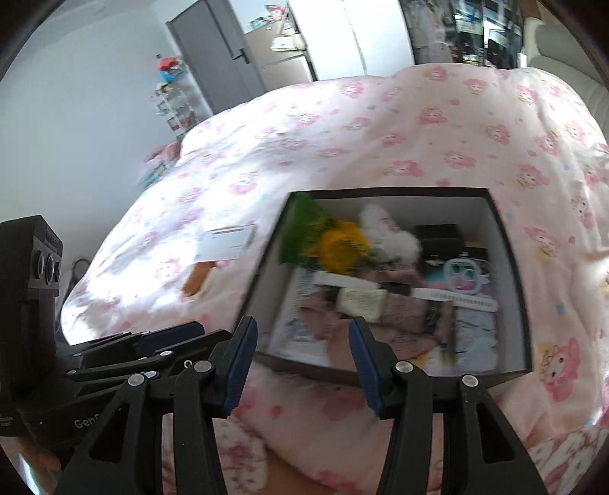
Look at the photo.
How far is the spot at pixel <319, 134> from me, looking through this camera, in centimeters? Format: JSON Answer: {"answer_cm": 66.6}
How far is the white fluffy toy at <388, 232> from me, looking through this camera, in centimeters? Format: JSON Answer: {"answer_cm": 28.6}
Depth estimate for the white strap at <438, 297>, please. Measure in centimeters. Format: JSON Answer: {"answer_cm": 22.9}
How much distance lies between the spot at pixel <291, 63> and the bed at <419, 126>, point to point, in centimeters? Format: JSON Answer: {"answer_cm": 162.0}
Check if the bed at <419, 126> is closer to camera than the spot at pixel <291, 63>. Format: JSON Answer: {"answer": true}
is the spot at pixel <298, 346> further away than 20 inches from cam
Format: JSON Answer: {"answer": false}
